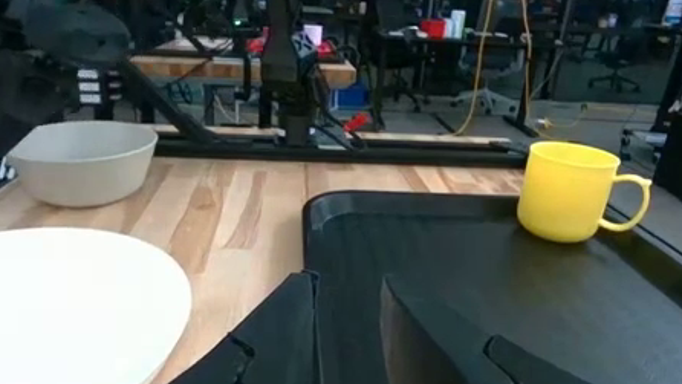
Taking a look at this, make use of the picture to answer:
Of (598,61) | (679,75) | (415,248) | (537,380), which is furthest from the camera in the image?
(598,61)

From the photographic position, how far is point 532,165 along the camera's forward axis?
1.778 ft

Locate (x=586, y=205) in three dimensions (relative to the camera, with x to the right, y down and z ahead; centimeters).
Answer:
(24.7, 1.4, 51.7)

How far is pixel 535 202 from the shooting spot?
541 millimetres

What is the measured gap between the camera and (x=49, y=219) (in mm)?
503

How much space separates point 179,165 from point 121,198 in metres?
0.140

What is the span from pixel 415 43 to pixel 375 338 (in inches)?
138.99

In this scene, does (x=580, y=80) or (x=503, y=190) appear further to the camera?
(x=580, y=80)

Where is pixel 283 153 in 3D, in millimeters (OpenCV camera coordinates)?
(-85, -56, 734)

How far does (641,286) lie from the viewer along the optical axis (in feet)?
1.500

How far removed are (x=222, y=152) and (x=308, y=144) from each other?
0.420 ft

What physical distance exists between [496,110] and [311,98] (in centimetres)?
353.3

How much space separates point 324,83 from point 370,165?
0.451 feet

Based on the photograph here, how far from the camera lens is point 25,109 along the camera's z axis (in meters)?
0.365

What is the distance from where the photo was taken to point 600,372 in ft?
1.121

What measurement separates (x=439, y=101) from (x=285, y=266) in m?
3.987

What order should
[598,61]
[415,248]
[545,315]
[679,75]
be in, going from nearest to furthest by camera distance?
[545,315], [415,248], [679,75], [598,61]

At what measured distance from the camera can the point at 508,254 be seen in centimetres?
50.3

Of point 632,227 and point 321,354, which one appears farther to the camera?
point 632,227

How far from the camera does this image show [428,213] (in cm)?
58.6

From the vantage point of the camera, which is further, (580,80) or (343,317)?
(580,80)

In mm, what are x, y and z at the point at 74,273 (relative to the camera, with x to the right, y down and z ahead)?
(-221, 67, 395)

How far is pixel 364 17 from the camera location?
3.920 m
